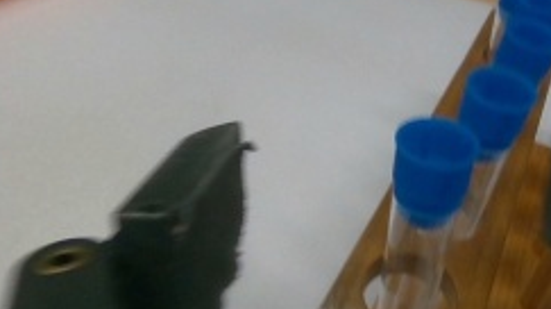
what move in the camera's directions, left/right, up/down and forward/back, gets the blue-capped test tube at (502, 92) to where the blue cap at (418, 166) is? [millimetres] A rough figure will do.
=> left: 23, then down: 16, then back: 23
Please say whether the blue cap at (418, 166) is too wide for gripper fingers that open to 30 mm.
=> nope
